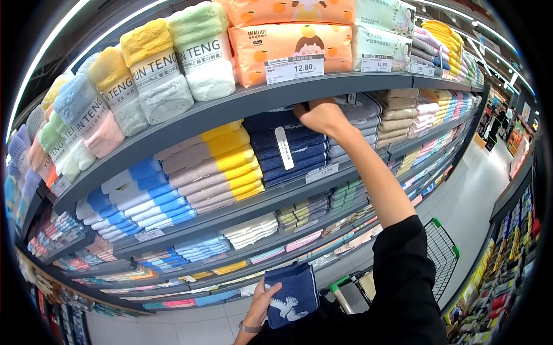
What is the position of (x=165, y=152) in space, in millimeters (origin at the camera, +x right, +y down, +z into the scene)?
(-215, -53, 300)

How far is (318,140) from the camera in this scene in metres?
0.42

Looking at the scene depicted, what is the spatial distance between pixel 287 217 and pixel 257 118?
0.36 m

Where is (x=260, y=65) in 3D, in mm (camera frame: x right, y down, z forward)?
(-22, -169, 225)

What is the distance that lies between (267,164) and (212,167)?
0.13m

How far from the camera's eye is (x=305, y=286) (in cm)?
45.2

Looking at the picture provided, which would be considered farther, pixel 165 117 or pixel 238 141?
pixel 238 141

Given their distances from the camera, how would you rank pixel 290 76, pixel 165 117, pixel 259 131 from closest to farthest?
pixel 165 117 < pixel 290 76 < pixel 259 131

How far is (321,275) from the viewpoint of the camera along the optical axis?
1.40 meters

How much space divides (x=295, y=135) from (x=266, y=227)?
365mm

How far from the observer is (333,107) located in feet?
0.96

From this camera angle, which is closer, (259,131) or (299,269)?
(259,131)

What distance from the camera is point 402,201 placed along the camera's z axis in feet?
0.79

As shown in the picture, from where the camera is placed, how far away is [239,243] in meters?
0.63

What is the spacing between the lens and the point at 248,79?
0.24m

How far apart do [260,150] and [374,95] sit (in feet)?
1.26

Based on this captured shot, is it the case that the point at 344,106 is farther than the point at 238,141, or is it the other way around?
the point at 344,106

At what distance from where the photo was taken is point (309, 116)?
29.8cm

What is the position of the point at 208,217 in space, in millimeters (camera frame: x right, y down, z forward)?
(-178, 102, 446)

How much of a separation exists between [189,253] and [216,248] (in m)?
0.11

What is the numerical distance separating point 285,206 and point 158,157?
1.211ft

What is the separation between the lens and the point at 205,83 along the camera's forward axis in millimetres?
216

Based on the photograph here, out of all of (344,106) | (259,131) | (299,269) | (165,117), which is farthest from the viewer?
(299,269)
